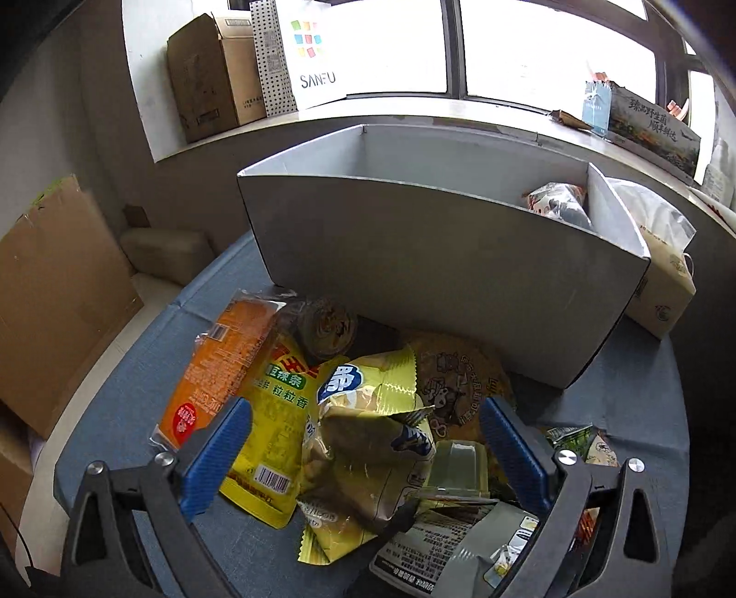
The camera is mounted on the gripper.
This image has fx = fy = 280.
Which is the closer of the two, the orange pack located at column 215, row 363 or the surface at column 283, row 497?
surface at column 283, row 497
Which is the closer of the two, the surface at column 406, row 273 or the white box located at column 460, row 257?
white box located at column 460, row 257
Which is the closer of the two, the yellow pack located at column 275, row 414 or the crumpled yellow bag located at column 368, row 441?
crumpled yellow bag
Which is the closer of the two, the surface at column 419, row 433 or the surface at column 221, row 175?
surface at column 419, row 433
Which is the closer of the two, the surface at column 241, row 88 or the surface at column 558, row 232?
surface at column 558, row 232
